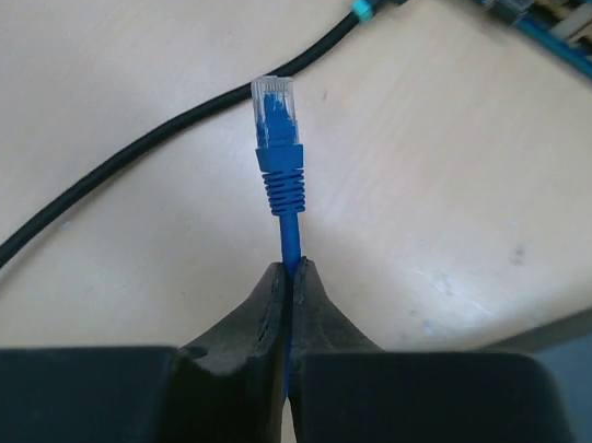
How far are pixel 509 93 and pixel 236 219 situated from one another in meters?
0.13

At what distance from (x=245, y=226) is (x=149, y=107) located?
0.07 m

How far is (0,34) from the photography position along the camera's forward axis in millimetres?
194

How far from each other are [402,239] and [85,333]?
0.467 ft

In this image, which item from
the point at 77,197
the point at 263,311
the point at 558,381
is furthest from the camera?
the point at 77,197

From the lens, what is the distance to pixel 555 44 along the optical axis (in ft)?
0.61

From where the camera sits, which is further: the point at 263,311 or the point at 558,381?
the point at 558,381

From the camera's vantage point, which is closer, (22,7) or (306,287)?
(306,287)

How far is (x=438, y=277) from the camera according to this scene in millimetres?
187

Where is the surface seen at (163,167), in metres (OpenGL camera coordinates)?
(-0.058, 0.023, -0.190)

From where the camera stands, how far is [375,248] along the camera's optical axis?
0.19m

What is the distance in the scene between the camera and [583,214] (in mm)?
187

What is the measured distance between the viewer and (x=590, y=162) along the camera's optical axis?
18.8 cm

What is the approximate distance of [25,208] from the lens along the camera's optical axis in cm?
19.0

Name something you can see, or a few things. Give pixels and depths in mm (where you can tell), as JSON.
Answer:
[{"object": "blue cable", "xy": [288, 235]}, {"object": "plug", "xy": [275, 115], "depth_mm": 130}]

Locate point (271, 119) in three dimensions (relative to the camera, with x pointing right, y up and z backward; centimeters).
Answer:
(-0.7, 3.1, -13.0)

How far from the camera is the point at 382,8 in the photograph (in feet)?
0.63

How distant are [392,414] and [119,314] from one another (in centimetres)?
17.9
